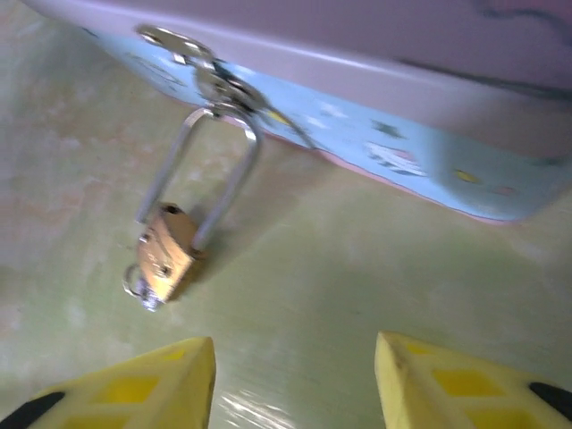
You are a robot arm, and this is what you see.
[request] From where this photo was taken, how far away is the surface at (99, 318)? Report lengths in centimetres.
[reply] The depth is 15.8 cm.
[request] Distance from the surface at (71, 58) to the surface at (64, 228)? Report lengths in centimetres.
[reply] Best guess: 11.4 cm.
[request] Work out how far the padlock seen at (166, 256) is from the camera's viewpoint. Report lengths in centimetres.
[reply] It's 13.1 cm away.
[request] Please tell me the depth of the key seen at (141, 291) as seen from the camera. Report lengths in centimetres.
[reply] Close to 14.9 cm.
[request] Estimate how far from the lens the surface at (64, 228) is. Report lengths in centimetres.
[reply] 18.3 cm from the camera.
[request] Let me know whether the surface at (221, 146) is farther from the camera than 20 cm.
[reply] No.
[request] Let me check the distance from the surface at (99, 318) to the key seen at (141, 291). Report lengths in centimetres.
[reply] Just about 2.9 cm.
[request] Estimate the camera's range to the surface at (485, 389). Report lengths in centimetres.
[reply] Maybe 6.8 cm.
